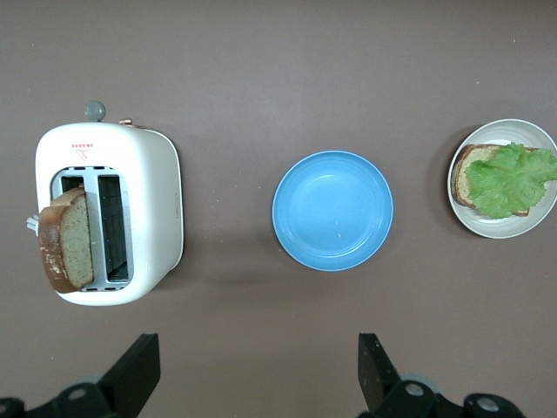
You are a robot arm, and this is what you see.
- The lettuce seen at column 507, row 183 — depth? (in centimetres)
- 54.2 centimetres from the camera.
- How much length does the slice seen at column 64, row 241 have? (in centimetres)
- Somewhere around 10.5 centimetres.
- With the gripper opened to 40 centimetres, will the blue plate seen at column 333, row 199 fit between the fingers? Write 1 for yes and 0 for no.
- 1
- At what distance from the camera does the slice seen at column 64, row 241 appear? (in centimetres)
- About 34.7 centimetres.
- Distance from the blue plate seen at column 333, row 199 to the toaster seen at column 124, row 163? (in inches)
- roughly 12.7 inches
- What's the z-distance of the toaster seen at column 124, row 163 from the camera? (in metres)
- Its depth is about 0.389 metres.
